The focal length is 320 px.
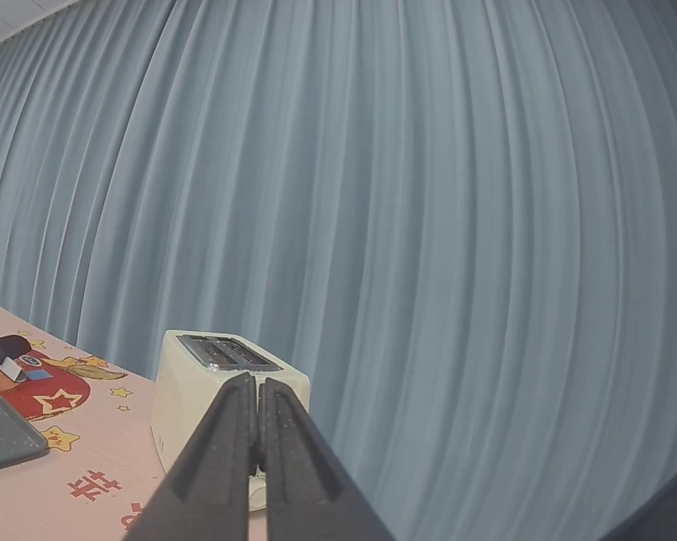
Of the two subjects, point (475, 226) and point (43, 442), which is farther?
point (475, 226)

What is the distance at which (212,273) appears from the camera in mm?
1062

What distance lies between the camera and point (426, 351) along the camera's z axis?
1007 millimetres

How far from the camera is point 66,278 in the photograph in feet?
3.728

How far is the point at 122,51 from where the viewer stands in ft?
3.943

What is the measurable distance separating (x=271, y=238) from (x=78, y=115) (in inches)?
53.18

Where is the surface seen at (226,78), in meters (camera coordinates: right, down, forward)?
(-0.447, -0.814, 1.134)

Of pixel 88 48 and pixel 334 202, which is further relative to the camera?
pixel 88 48

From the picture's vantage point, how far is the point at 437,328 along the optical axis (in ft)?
3.296

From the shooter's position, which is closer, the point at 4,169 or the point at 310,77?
the point at 310,77

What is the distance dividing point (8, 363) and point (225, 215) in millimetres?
819

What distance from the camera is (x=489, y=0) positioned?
1.004 meters

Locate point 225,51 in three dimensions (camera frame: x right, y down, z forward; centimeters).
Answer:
(-46.1, -96.3, 112.9)

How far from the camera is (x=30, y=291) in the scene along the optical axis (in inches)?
47.27

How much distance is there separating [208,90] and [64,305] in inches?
47.32

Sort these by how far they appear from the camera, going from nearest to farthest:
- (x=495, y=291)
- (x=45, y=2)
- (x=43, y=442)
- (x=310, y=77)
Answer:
(x=43, y=442), (x=495, y=291), (x=310, y=77), (x=45, y=2)

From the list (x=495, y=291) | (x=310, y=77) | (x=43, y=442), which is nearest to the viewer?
(x=43, y=442)

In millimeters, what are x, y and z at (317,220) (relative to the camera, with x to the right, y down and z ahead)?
(-67, -166, 1064)

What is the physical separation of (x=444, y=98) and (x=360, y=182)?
0.439 metres

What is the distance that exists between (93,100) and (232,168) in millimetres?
1083

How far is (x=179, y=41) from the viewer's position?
120.8cm

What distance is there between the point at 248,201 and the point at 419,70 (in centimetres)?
80.6

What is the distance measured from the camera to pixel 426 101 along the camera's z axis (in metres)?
1.039
